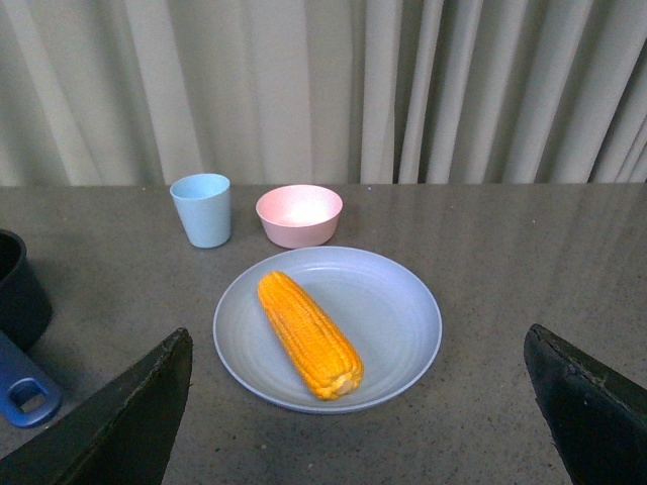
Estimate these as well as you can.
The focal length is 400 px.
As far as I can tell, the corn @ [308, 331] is 356 mm from the camera.
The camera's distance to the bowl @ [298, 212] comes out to 613 mm.
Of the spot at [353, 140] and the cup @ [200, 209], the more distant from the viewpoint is the spot at [353, 140].
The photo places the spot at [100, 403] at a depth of 71 mm.
